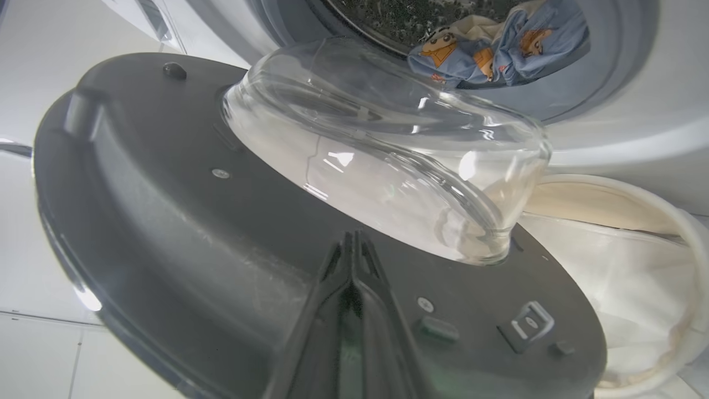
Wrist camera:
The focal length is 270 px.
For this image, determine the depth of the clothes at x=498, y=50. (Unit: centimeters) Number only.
35.0
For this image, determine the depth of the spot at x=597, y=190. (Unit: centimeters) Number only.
34.5
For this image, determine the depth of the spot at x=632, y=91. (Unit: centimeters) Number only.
19.2
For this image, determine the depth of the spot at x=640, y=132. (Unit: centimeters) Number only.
22.9
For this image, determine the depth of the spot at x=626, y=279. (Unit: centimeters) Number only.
36.7
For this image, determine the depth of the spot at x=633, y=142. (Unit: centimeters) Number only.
24.6
